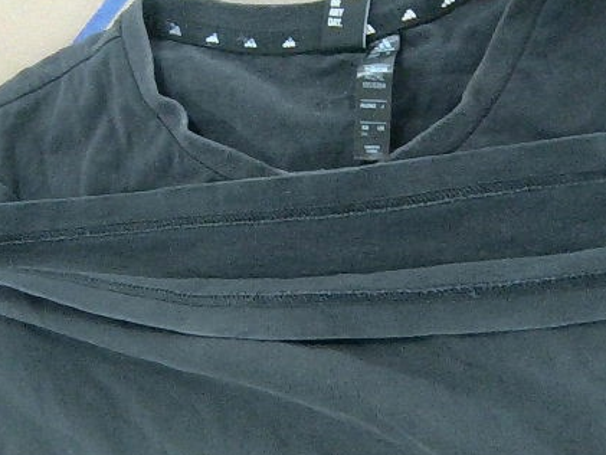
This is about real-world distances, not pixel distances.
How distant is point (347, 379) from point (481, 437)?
67 mm

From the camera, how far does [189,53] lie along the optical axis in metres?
0.33

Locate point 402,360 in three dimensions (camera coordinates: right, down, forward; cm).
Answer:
(4.7, 6.3, 31.3)

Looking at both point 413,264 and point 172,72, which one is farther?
point 172,72

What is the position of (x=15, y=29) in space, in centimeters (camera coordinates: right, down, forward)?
(-15.7, -10.8, 36.7)

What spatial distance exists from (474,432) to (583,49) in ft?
0.58

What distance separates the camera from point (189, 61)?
33.5cm

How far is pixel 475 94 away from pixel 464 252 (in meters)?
0.07

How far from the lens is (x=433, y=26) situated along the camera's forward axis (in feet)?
1.02

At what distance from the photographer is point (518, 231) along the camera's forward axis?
298mm

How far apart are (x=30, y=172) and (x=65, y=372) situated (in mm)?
112

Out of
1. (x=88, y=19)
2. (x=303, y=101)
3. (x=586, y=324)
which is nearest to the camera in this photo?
(x=586, y=324)

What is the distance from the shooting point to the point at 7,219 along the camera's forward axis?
36.4 cm

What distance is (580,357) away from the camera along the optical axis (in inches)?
11.42

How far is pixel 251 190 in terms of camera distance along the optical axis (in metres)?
0.33

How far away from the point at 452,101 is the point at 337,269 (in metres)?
0.09

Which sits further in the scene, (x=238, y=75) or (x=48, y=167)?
(x=48, y=167)

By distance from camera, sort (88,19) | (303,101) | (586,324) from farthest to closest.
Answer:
1. (88,19)
2. (303,101)
3. (586,324)

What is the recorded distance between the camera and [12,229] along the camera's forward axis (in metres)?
0.36

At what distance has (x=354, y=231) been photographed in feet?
1.04

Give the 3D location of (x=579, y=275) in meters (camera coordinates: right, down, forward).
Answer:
(0.119, 0.021, 0.287)

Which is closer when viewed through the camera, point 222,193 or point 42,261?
point 222,193

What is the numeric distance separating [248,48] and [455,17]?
98 millimetres
